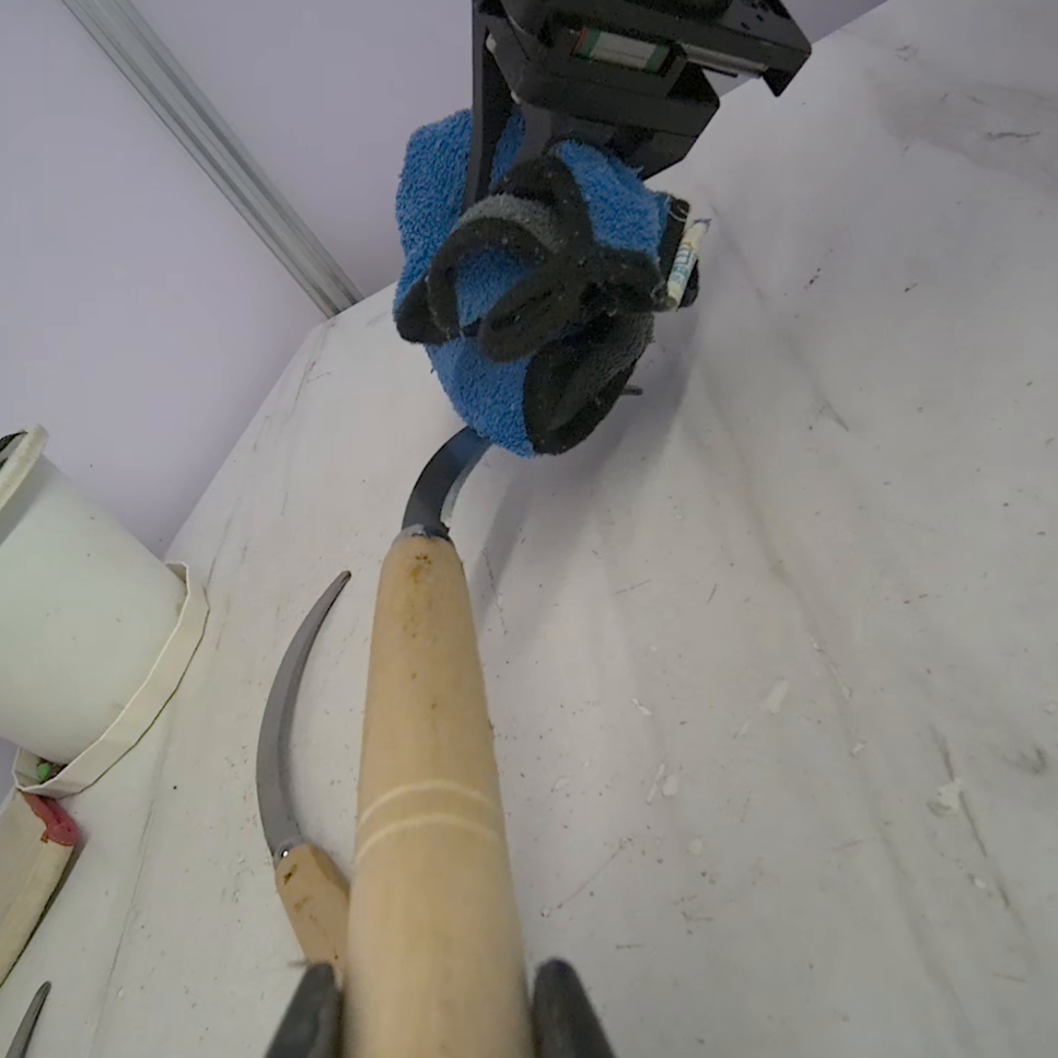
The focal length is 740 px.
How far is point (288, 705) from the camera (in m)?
0.353
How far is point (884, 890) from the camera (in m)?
0.159
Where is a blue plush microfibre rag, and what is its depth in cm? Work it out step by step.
Pixel: (533, 293)
Opposite edges: (453, 404), (575, 142)
Apparent span = sqrt((575 - 453)^2 + (404 - 142)^2) = 289 px
Physical span: about 8.6 cm
Distance from the camera = focal length * physical span / apparent span = 740 * 8.6 / 289 = 22.0 cm
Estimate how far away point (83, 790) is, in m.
0.448
